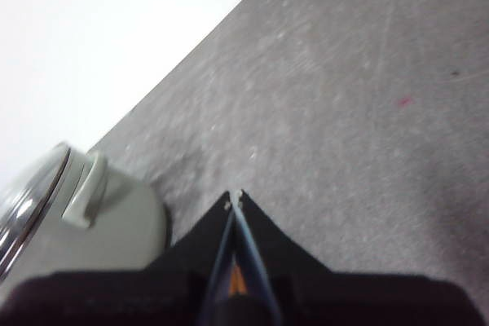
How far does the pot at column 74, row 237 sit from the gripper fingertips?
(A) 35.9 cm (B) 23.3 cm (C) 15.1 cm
B
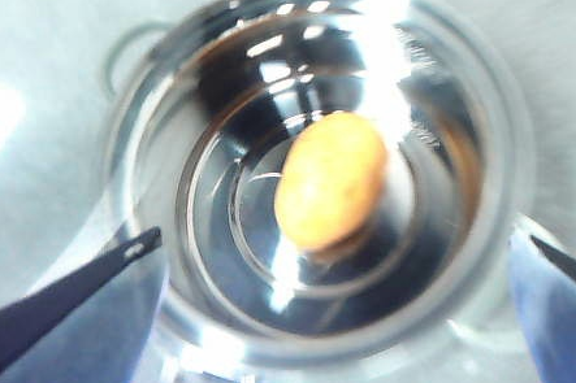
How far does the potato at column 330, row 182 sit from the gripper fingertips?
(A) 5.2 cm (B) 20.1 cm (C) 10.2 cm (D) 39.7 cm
B
